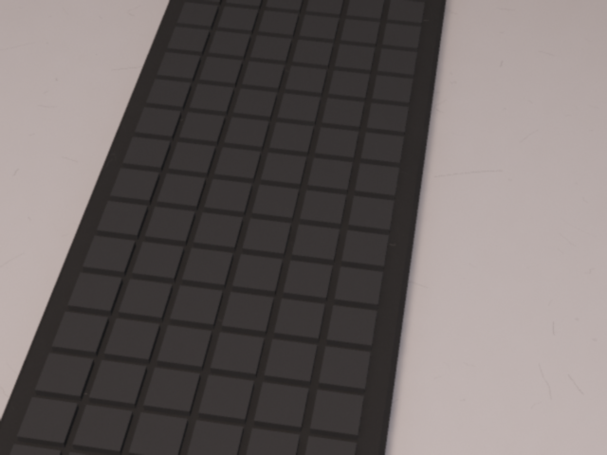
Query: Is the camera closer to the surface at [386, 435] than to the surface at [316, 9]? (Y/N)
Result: Y
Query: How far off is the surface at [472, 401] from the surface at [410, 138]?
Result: 0.125 m
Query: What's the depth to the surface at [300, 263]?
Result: 0.449 m
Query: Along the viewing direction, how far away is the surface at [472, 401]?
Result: 0.427 m
